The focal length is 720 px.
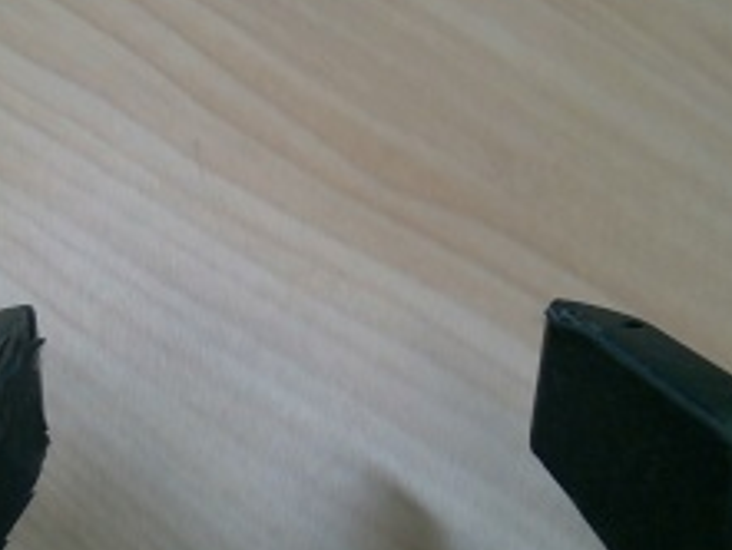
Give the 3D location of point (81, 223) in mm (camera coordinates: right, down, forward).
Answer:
(-54, -10, 131)

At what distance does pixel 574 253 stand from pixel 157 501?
102mm

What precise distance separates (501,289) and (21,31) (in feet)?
0.390

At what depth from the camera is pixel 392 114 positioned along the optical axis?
0.171m

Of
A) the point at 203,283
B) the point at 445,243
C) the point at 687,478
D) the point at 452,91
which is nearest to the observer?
the point at 687,478

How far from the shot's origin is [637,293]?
6.42 inches

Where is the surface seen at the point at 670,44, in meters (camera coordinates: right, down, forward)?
(0.081, -0.063, 0.216)

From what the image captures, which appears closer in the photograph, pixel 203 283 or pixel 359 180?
pixel 203 283

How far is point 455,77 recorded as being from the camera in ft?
0.604

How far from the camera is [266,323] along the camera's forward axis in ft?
0.433

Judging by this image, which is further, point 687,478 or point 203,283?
point 203,283

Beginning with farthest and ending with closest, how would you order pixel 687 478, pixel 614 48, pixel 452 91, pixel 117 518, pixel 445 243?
pixel 614 48 → pixel 452 91 → pixel 445 243 → pixel 117 518 → pixel 687 478

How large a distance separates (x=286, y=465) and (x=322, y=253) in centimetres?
4.4

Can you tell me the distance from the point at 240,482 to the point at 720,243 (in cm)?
12.4

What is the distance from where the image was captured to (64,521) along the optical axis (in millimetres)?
103

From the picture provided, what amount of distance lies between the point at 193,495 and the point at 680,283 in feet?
0.374

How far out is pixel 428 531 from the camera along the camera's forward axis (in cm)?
12.1

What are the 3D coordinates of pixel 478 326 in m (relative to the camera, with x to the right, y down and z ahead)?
(0.021, 0.010, 0.146)

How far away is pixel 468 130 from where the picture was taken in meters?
0.175

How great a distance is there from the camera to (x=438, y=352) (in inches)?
5.50

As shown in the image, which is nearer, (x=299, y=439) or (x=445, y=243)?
(x=299, y=439)

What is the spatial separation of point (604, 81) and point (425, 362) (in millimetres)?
103

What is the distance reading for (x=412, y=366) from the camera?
137 millimetres
